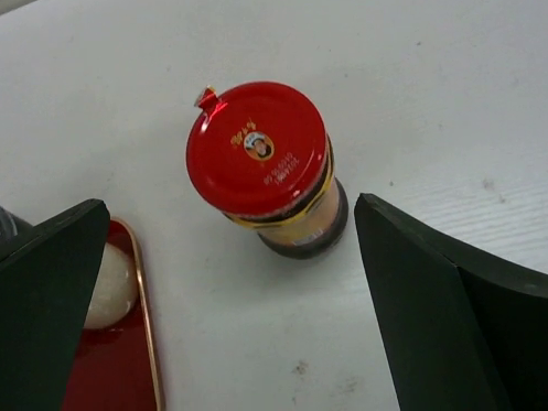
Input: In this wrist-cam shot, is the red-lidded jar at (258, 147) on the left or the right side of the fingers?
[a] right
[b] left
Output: [a]
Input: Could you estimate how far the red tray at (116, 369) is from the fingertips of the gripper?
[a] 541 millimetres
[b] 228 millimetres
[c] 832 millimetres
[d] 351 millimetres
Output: [b]
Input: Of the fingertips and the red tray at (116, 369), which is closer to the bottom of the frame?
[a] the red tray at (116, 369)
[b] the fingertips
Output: [a]
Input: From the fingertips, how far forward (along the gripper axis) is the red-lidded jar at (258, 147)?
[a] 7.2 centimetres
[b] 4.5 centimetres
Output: [b]
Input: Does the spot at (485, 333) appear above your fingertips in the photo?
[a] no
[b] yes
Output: [a]
